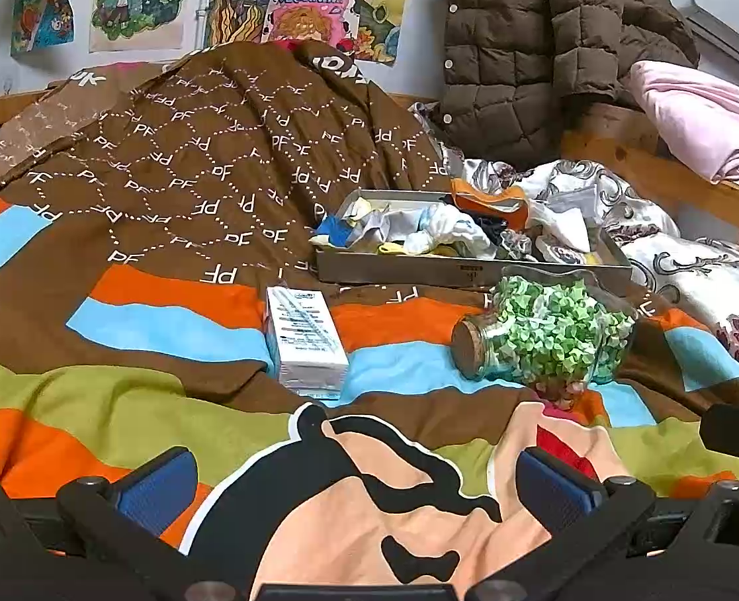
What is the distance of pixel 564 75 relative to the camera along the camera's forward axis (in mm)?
830

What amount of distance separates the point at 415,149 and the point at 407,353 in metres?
0.49

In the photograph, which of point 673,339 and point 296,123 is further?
point 296,123

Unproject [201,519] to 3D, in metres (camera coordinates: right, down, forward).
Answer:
(-0.082, 0.107, 0.217)

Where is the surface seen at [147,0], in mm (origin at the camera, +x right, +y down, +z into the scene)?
(-592, -830, 1078)

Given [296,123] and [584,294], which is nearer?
[584,294]

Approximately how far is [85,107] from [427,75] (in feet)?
3.17

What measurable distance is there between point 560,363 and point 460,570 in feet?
0.72

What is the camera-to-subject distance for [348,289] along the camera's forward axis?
0.55 m

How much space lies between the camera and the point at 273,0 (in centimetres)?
116.6

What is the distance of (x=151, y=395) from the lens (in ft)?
0.87

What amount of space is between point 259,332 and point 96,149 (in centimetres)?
42.9

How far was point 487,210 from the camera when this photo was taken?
58.4 cm

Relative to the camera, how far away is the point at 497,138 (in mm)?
1007

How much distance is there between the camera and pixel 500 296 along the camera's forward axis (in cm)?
46.2

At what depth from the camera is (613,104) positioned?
838 mm

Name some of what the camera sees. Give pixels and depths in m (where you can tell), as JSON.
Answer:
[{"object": "glass jar", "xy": [546, 340]}, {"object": "brown puffer jacket", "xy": [529, 35], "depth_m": 0.924}, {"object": "shallow grey tray", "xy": [417, 267], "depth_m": 0.550}, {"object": "striped quilt", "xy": [20, 443], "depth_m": 0.193}, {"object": "small white box", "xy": [305, 343], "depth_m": 0.393}, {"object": "pink blanket", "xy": [728, 130], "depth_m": 0.586}]

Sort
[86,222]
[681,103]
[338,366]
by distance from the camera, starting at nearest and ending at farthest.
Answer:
[338,366]
[86,222]
[681,103]
